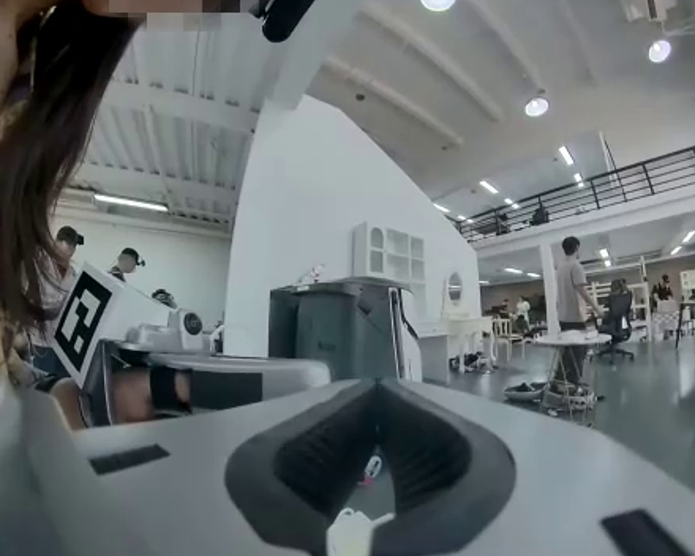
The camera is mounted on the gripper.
A string stretched from pixel (160,215) to pixel (547,127) would measure eight hundred twenty-five centimetres.
Pixel (343,59) lies at roughly three hundred ninety-five centimetres from the camera.
distance from pixel (324,220) to pixel (296,218) is roughly thirty-one centimetres
The range from the camera to pixel (296,218) is two hundred twenty-nine centimetres.
Pixel (160,215) sits three hundred fifty-nine centimetres from the camera.
The camera's distance to pixel (324,220) comes out to two hundred forty-seven centimetres.
